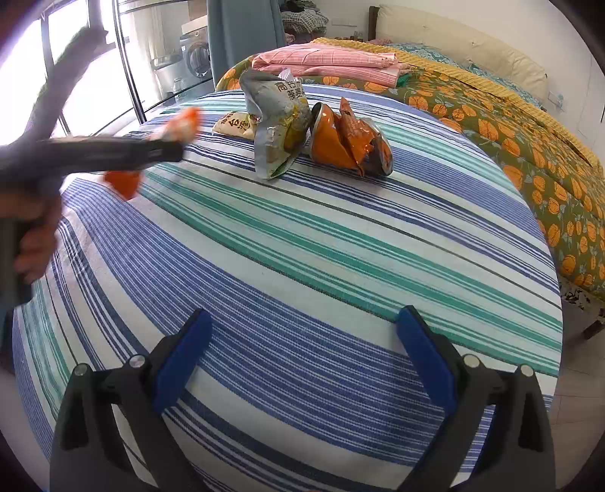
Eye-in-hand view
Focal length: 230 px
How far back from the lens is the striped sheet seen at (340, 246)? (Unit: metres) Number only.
0.141

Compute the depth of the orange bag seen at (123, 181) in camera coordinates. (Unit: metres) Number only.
0.146

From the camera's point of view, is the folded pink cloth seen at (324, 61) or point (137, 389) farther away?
folded pink cloth seen at (324, 61)

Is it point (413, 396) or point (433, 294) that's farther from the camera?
point (433, 294)

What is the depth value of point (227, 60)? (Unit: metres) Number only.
1.189

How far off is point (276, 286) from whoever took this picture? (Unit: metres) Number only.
0.125

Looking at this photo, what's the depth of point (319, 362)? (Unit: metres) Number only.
0.100

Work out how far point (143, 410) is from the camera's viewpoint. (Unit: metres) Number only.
0.042

